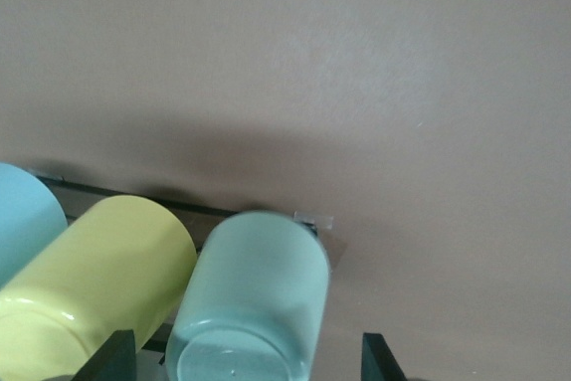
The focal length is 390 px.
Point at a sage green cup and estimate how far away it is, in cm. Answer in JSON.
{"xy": [252, 324], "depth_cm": 15.1}
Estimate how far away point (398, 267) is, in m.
0.31
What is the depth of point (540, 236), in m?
0.30
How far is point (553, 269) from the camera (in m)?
0.30
